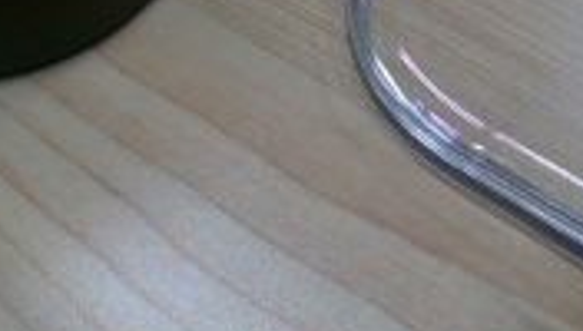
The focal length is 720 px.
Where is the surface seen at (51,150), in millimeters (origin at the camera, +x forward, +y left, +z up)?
(149, 51, 3)

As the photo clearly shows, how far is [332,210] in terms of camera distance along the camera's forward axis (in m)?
0.145

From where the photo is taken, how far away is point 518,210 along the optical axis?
145 millimetres

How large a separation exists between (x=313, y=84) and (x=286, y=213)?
1.26 inches

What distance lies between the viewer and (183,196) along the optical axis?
0.474ft

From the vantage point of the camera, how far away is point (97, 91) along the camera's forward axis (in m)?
0.157

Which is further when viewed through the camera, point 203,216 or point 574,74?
point 574,74

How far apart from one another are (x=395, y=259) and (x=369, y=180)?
1.8 centimetres

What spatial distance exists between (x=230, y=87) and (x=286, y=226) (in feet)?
0.117

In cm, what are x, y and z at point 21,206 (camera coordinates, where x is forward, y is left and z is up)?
(14.1, 5.5, -0.8)

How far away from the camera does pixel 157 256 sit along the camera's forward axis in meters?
0.137

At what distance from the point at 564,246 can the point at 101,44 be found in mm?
106

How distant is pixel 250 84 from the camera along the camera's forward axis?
0.160m

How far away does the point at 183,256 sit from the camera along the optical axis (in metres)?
0.138

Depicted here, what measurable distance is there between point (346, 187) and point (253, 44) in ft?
0.135

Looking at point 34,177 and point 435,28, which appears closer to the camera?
point 34,177

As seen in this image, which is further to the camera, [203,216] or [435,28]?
[435,28]

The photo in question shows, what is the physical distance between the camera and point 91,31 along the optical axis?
15.9 centimetres

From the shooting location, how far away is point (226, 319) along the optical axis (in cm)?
13.2

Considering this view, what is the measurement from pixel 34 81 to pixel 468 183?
95mm

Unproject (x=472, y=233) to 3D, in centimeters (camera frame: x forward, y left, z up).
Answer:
(14.4, -3.5, -1.3)
